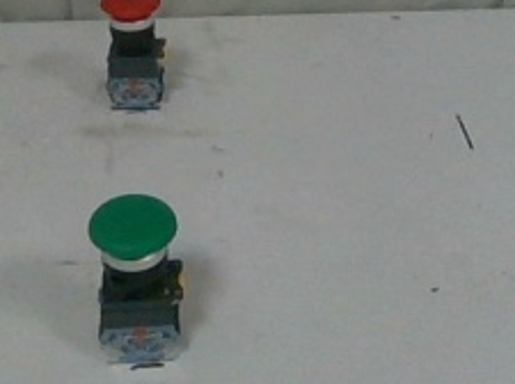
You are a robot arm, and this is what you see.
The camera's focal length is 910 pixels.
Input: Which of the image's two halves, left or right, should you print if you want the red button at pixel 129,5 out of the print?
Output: right
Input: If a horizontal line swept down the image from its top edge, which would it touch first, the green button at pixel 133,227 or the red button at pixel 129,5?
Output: the red button
